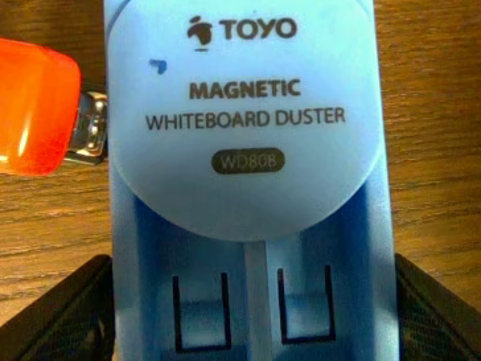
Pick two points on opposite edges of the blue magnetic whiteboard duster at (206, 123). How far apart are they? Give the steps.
Physical size ~ 4.9 cm
Opposite edges: (110, 127), (382, 117)
Apparent size = sqrt((382 - 110)**2 + (127 - 117)**2) = 272 px
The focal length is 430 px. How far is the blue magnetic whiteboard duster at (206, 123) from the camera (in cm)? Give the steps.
Distance from the camera = focal length * physical size / apparent size = 430 * 4.9 / 272 = 7.7 cm
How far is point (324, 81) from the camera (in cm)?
7.9
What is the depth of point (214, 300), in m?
0.091
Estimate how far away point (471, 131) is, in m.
0.107
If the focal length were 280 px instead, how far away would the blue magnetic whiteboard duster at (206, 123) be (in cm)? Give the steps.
Distance from the camera = focal length * physical size / apparent size = 280 * 4.9 / 272 = 5.0 cm
